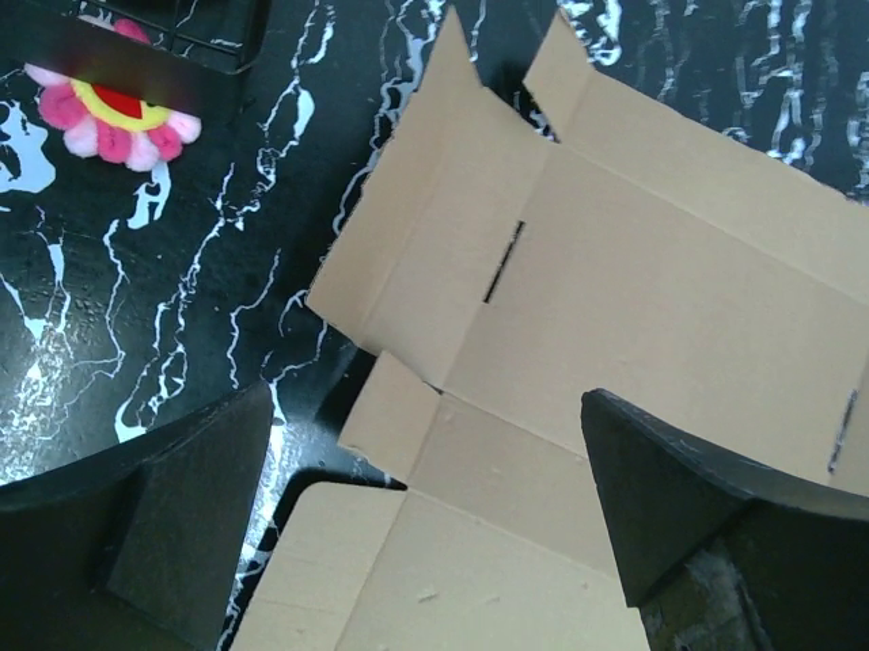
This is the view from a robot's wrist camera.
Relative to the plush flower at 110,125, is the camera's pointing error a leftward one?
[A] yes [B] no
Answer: [B] no
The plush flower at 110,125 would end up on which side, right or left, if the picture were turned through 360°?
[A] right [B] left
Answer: [B] left
